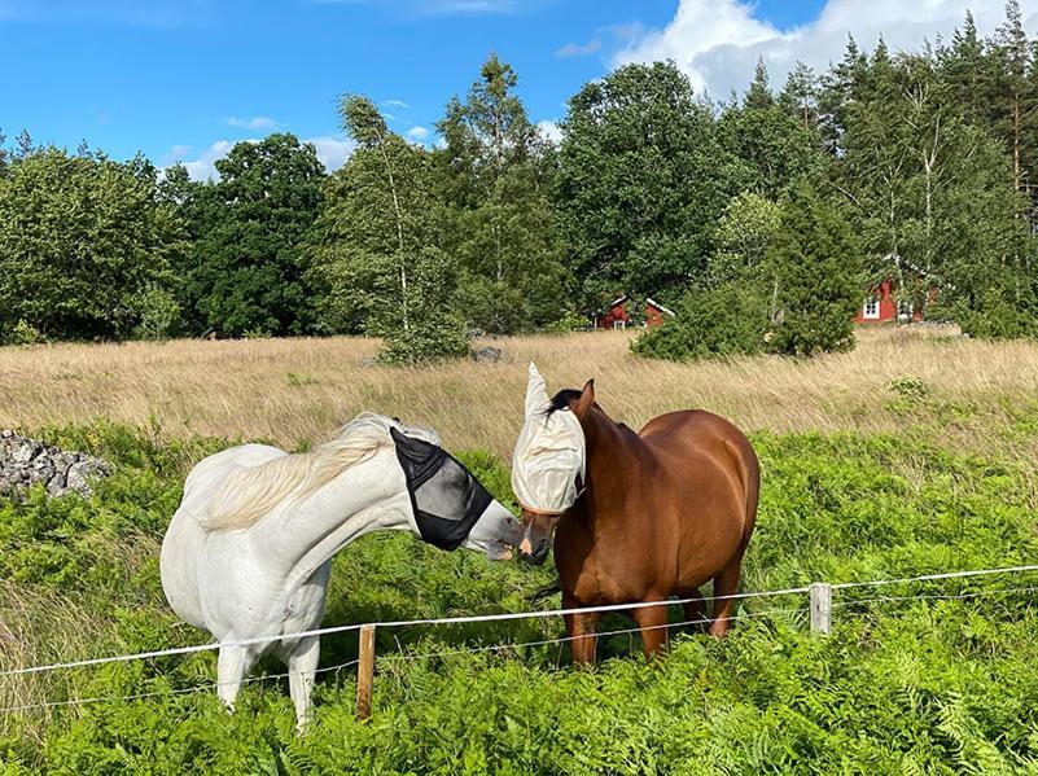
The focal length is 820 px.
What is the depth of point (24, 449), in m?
7.633
